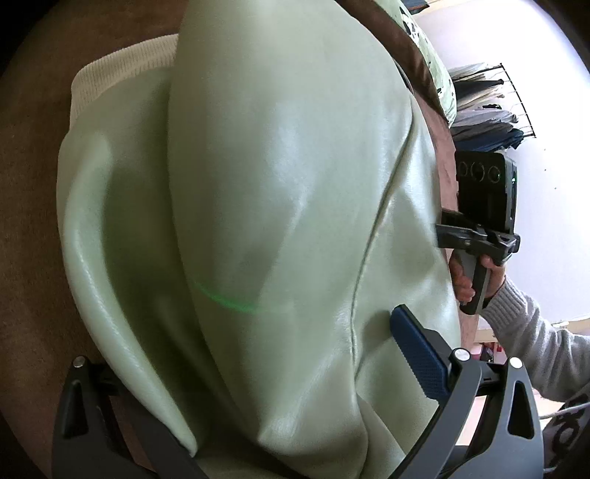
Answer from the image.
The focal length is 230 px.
The additional distance from the camera to the spot at (450, 167), beyond the spot at (485, 302), is 402 mm.
Between the spot at (466, 162) and the spot at (466, 121), the one lying at greater depth is the spot at (466, 121).
In this photo, of the spot at (434, 98) and the spot at (475, 207), the more distant one is the spot at (434, 98).
The distance from the camera to the spot at (461, 108) is 983 mm.
The distance from the spot at (466, 121) to the spot at (475, 207) is 1406 mm.
The segment joining the spot at (450, 167) and the spot at (485, 302) has a length of 586 mm.
